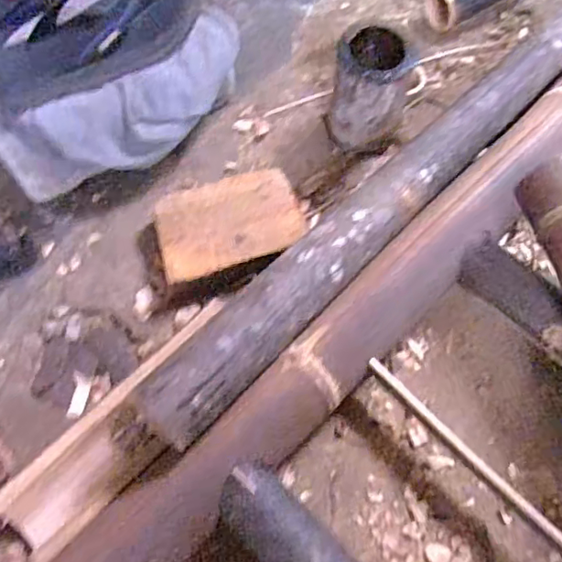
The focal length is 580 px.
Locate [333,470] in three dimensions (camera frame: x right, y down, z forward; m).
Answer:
(0.053, 0.191, 0.583)

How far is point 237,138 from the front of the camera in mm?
763

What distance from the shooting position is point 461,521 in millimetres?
562

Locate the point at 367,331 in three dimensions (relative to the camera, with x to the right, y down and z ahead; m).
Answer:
(0.087, 0.051, 0.577)

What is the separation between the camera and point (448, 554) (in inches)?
21.69

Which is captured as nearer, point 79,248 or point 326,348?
point 326,348

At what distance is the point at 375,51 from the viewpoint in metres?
0.682

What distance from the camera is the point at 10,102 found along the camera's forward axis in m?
0.619

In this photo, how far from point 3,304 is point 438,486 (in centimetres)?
50.4

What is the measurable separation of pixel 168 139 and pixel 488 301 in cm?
41.3

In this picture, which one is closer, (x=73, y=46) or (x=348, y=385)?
(x=348, y=385)

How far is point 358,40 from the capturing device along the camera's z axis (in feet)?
2.229

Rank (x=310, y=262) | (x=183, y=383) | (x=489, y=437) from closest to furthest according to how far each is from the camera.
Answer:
(x=183, y=383) < (x=310, y=262) < (x=489, y=437)

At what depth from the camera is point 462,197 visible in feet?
2.079

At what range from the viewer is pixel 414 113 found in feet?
2.621

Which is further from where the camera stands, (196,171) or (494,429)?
(196,171)

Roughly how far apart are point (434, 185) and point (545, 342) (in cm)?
20.0

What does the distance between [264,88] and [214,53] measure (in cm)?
10.5

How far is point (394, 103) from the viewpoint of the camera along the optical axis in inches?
27.96

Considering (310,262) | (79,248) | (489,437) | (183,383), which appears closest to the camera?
(183,383)

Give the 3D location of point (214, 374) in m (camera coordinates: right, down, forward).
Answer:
(-0.056, 0.080, 0.489)

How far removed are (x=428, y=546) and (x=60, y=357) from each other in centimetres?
42.7

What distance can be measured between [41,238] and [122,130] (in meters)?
0.159
